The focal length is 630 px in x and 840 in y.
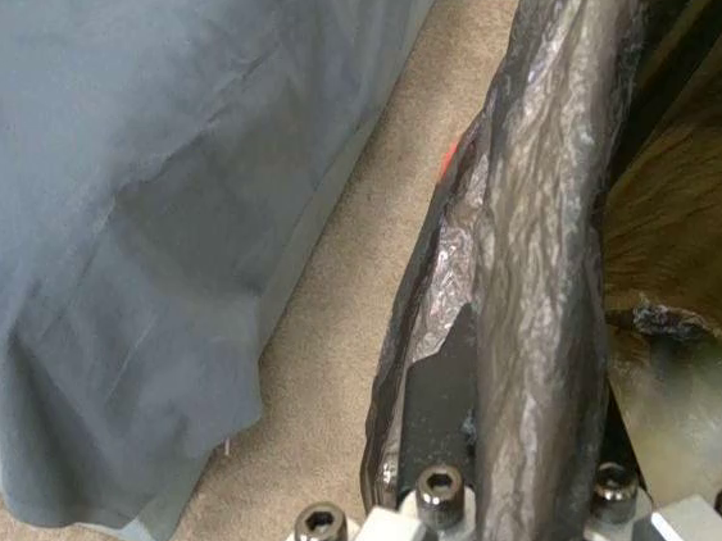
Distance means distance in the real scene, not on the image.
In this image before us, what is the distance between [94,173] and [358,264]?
37.3 cm

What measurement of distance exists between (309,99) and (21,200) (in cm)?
25.2

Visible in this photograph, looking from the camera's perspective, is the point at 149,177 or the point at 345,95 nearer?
the point at 149,177

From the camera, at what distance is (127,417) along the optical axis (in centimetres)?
44.8

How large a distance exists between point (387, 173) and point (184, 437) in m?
0.413

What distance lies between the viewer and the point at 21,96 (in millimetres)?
436

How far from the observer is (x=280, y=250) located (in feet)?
1.891

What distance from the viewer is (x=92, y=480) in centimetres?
46.1

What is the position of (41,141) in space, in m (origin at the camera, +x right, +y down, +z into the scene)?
(-0.192, -0.058, 0.410)

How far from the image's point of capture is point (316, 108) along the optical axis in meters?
0.587

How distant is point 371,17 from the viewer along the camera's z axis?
66.5 cm

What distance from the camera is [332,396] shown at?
64.3 cm

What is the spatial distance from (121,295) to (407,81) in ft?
1.884

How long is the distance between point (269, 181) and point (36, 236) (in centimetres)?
19.3

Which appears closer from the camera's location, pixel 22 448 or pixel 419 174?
pixel 22 448

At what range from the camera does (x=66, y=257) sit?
393 mm

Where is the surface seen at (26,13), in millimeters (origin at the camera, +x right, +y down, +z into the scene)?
(-242, -141, 496)

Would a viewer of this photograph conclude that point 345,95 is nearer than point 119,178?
No

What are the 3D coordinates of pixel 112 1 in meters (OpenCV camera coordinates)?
(-0.178, -0.146, 0.486)

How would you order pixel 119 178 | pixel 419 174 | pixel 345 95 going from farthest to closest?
1. pixel 419 174
2. pixel 345 95
3. pixel 119 178

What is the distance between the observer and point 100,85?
43.0 cm

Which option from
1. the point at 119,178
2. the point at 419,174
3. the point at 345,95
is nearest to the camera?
the point at 119,178

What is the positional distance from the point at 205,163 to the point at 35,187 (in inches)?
4.28
